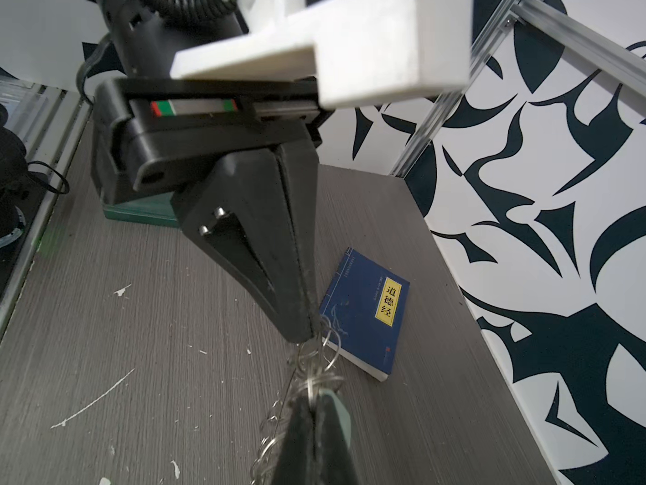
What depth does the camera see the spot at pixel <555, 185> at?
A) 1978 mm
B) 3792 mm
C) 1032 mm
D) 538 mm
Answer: D) 538 mm
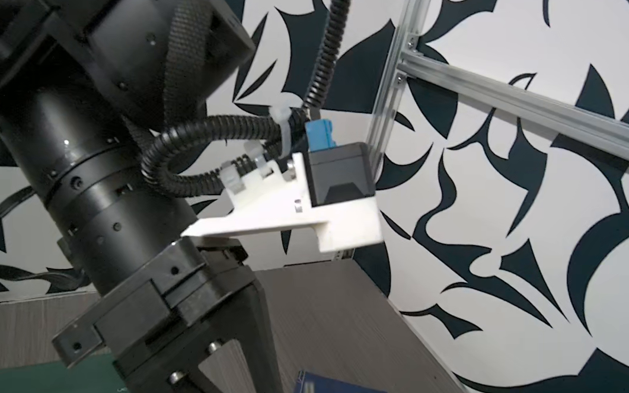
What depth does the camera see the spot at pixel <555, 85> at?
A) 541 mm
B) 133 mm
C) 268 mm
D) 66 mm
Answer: A) 541 mm
